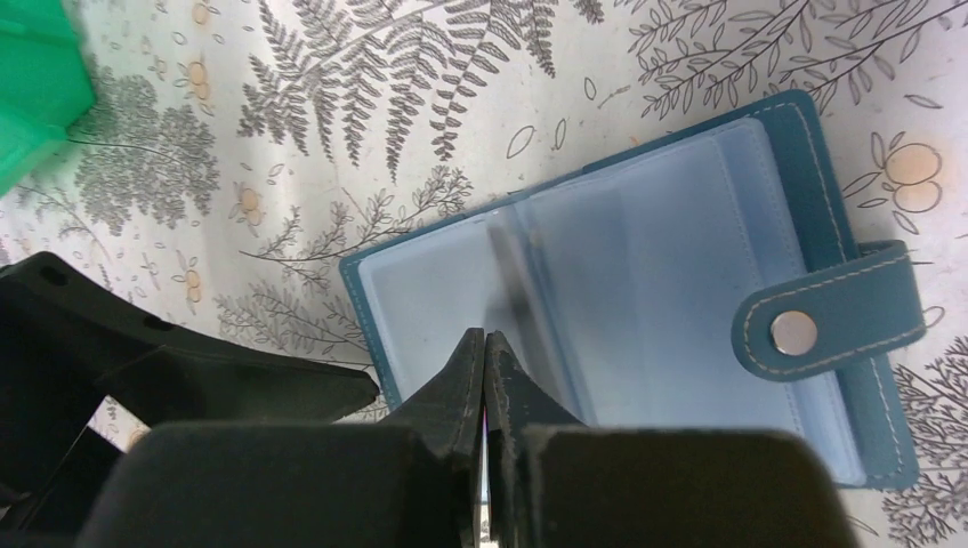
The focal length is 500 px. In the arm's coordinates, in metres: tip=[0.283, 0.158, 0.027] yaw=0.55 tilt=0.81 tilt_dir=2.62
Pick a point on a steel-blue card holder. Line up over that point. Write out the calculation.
Steel-blue card holder: at (518, 250)
Going straight down, the gripper lands at: (515, 322)
Gap right in the image ≈ 0.004 m
Gap up in the image ≈ 0.026 m
Image right, in the arm's axes = (cos(yaw), sin(yaw)) = (cos(0.55), sin(0.55)) = (0.853, 0.523)
Image up, in the arm's axes = (-sin(yaw), cos(yaw)) = (-0.523, 0.853)
Move = gap right × image right + gap up × image up = 0.004 × (0.853, 0.523) + 0.026 × (-0.523, 0.853) = (-0.010, 0.024) m
Target = tip + move = (0.283, 0.158) + (-0.010, 0.024) = (0.273, 0.182) m
Length of the move = √((-0.010)² + 0.024²) = 0.026 m
Already lined up (within 0.02 m)? 0.026 ≥ 0.02, so no
